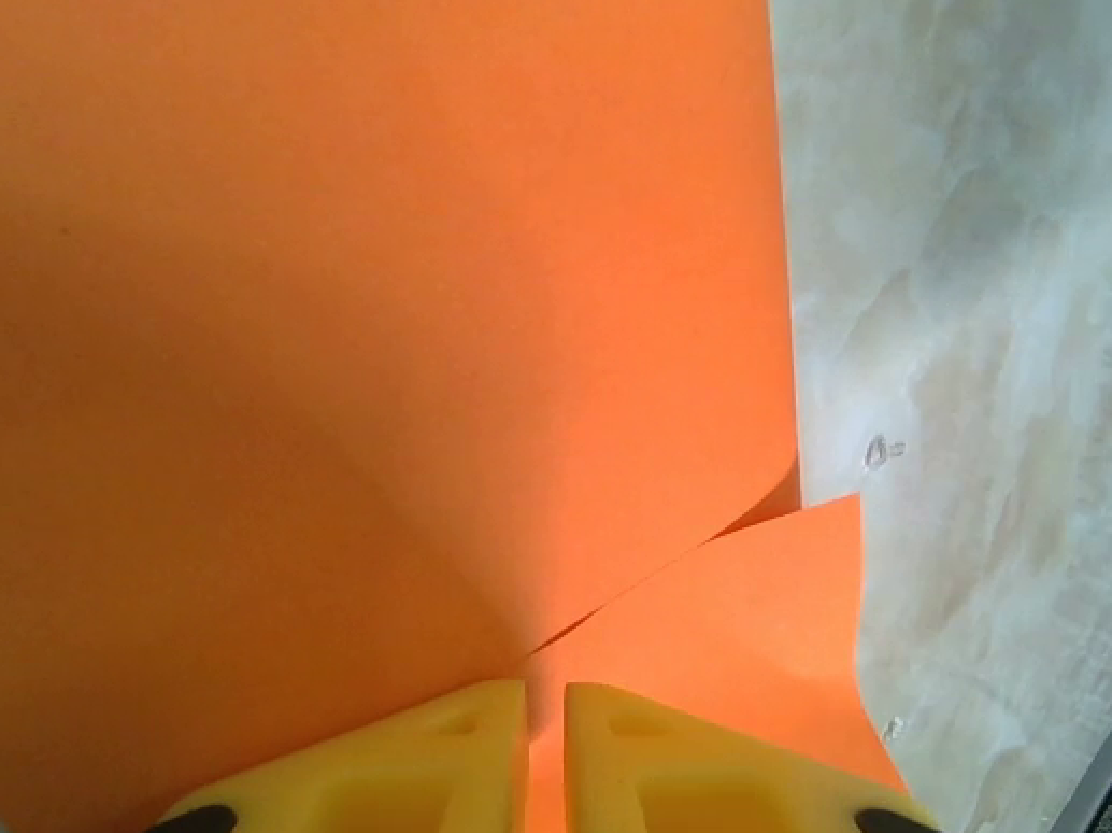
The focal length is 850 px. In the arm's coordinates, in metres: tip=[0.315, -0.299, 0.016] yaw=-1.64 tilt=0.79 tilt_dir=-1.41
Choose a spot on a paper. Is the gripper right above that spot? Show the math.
Paper: pixel (338, 276)
Going straight down, the gripper lands at: (539, 718)
Offset right in the image ≈ -0.021 m
Offset up in the image ≈ 0.051 m
Image right, in the arm's axes = (cos(yaw), sin(yaw)) = (cos(-1.64), sin(-1.64)) = (-0.069, -0.998)
Image up, in the arm's axes = (-sin(yaw), cos(yaw)) = (0.998, -0.069)
Move = offset right · image right + offset up · image up = -0.021 · (-0.069, -0.998) + 0.051 · (0.998, -0.069) = (0.052, 0.017) m
Goal = tip + move = (0.315, -0.299) + (0.052, 0.017) = (0.367, -0.282) m
Length of the move = √(0.052² + 0.017²) = 0.055 m
Lined up (within 0.02 m)? 0.055 ≥ 0.02, so no
